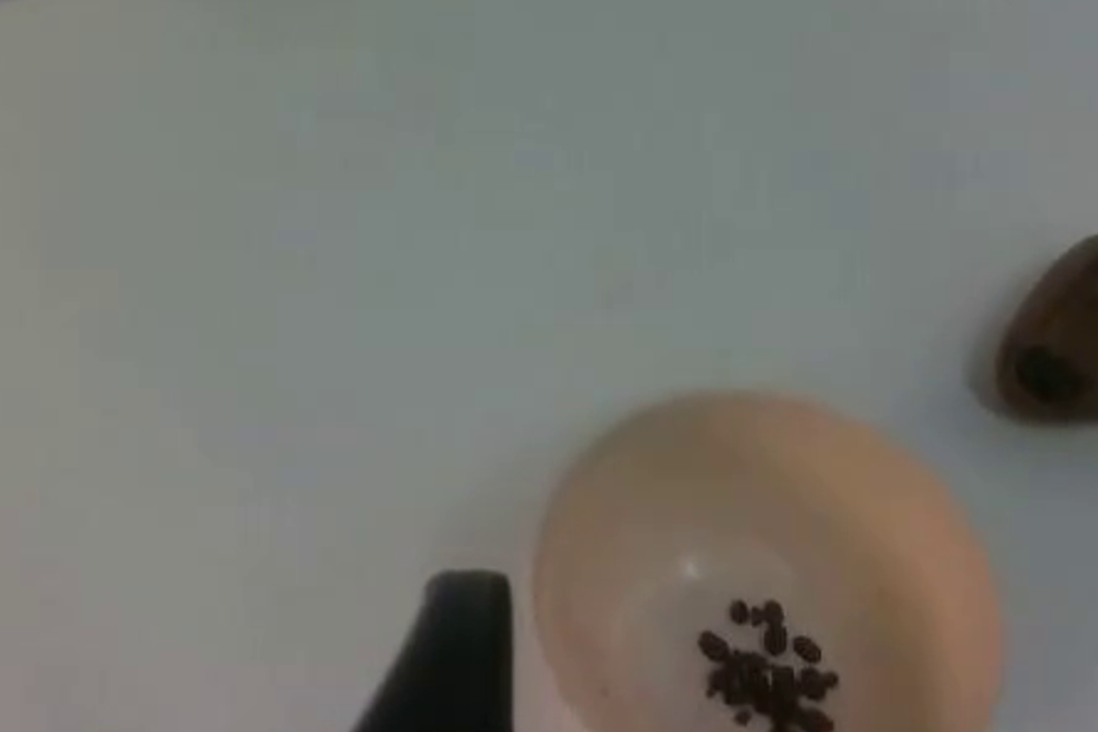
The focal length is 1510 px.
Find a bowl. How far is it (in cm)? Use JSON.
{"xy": [725, 500], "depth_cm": 53.0}
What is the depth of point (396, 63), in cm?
68.1
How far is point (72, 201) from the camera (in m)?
0.625
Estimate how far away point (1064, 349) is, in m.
0.587
